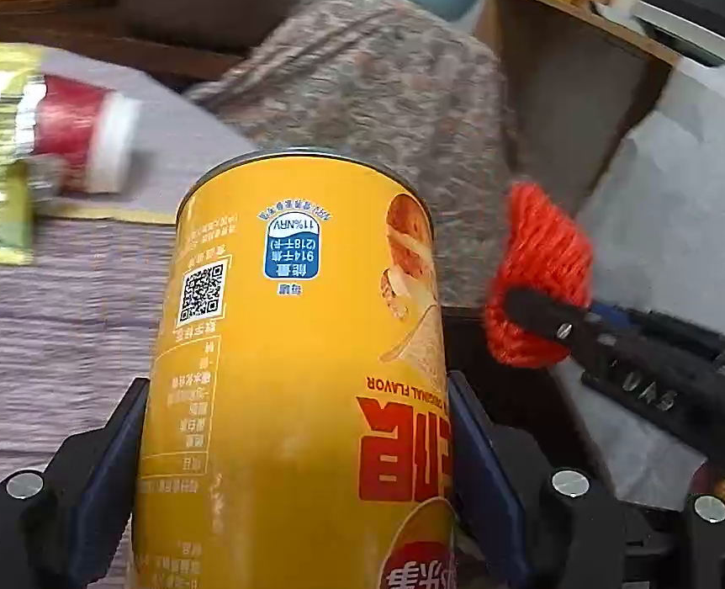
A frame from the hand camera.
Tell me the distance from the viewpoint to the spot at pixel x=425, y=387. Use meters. It's roughly 0.096 meters from the lens.
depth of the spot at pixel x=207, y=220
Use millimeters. I'd say 104 millimeters.
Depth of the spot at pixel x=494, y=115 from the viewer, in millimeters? Roughly 717 millimeters.
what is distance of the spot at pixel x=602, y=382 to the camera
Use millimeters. Around 153 millimeters.
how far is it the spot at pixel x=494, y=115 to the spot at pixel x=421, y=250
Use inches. Straight line: 26.7 inches.
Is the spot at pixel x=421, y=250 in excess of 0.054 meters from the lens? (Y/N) Y
